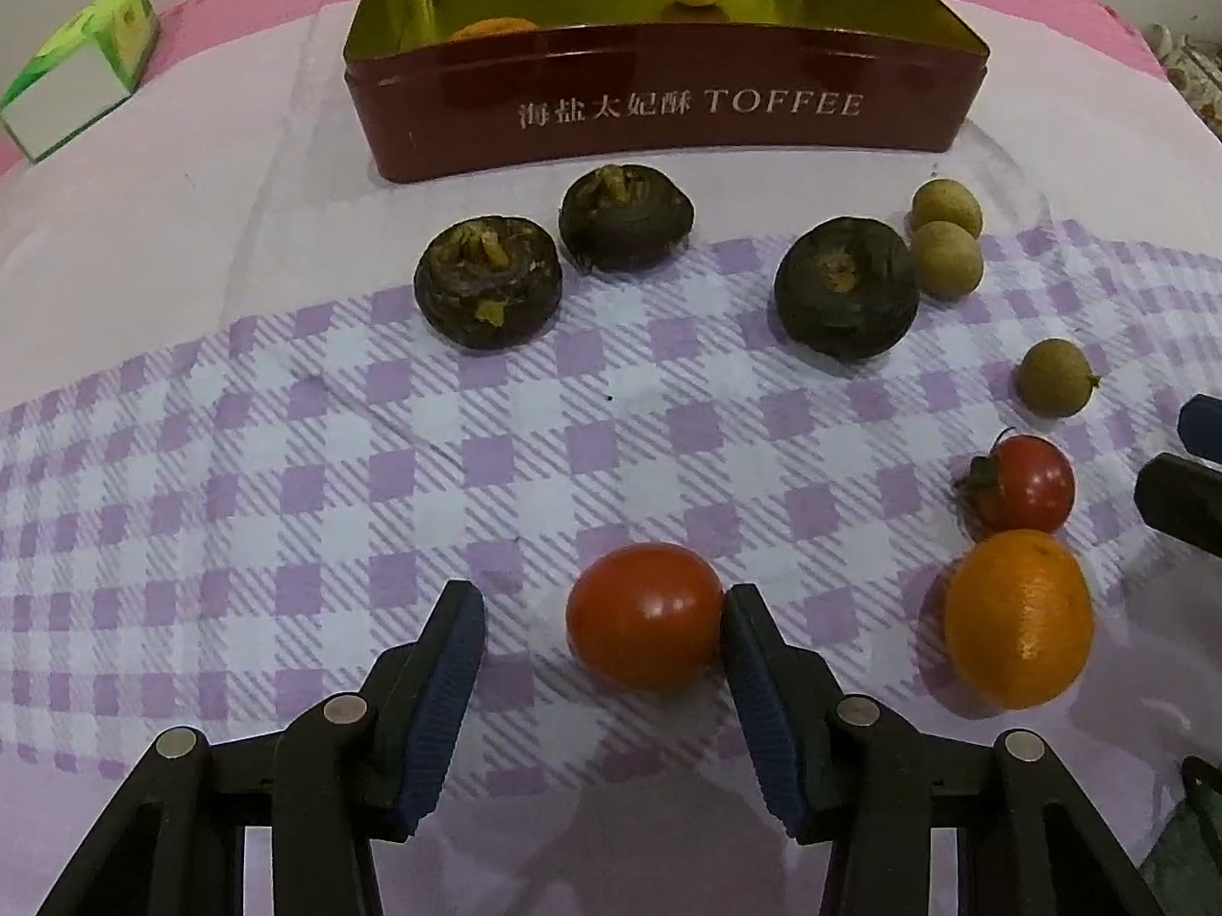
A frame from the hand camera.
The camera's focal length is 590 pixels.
Q: For a two-finger grasp, how wide is the red tomato?
[A] 2.9 cm [B] 1.6 cm
A: [A]
Q: Which one is more in the foreground, the red tomato or the red TOFFEE tin?
[A] the red tomato [B] the red TOFFEE tin
A: [A]
Q: How far away from the viewer does the table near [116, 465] sit?
[A] 14.2 cm [B] 22.9 cm
A: [A]
